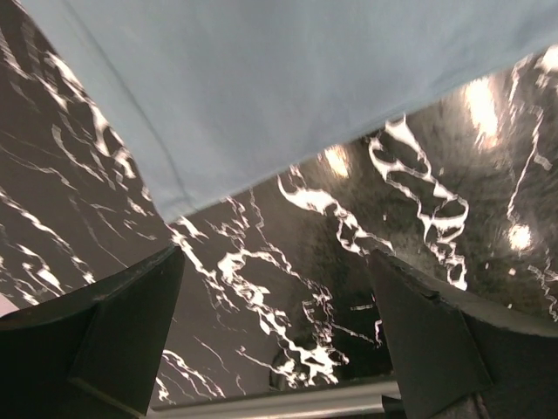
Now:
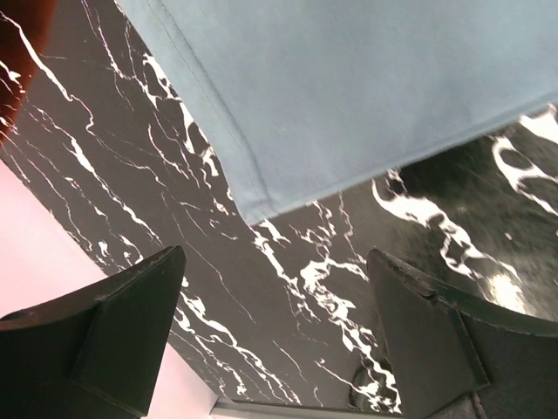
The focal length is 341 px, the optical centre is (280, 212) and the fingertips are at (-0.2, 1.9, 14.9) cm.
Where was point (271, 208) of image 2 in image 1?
[189, 205]
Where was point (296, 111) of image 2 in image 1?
[208, 116]
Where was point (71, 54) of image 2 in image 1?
out of view
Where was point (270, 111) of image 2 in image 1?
[185, 115]
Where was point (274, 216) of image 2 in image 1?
[191, 212]
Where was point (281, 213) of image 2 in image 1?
[198, 210]
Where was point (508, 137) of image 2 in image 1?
[378, 139]
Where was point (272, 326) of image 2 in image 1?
[193, 321]
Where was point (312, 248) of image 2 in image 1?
[228, 241]
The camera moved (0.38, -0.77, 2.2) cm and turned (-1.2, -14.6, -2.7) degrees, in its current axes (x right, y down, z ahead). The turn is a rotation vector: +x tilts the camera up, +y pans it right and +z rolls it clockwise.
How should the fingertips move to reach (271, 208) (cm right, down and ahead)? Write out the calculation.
Match in image 1: (189, 205)
Lens distortion: small
With the camera's turn undone = (189, 205) rotated by (1.2, 14.6, 2.7) degrees = (278, 196)
Parallax in y = 196 - 208 = -12 px
Pixels from centre = 196 - 212 = -16 px
Depth = (focal length * move down - pixels from centre * move ahead) / parallax = (341 * (-0.77) - (-16) * 2.2) / (-12) = (-262.57 - (-35.2)) / (-12) = -227.37 / (-12) = 18.9 cm
Right of the camera = (x - centre x) * depth / focal length = (271 - 280) * 18.9 / 341 = -0.5 cm
Down from the camera = (y - centre y) * depth / focal length = (208 - 212) * 18.9 / 341 = -0.2 cm
From the fingertips = (right, down, depth) - fingertips = (-0.5, -0.2, 18.9) - (-0.2, 1.9, 14.9) = (-0.3, -2.1, 4.0) cm
Between the fingers? no
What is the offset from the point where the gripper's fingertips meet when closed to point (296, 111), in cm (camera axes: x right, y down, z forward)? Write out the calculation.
Match in image 1: (208, 116)
Lens distortion: small
With the camera's turn undone = (208, 116) rotated by (1.2, 14.6, 2.7) degrees = (300, 109)
Parallax in x = 300 - 296 = 4 px, too small to triangulate
Depth: about 16.6 cm
Right of the camera = (x - centre x) * depth / focal length = (296 - 280) * 16.6 / 341 = 0.8 cm
Down from the camera = (y - centre y) * depth / focal length = (111 - 212) * 16.6 / 341 = -4.9 cm
From the fingertips = (right, down, depth) - fingertips = (0.8, -4.9, 16.6) - (-0.2, 1.9, 14.9) = (1.0, -6.8, 1.7) cm
Between the fingers? no
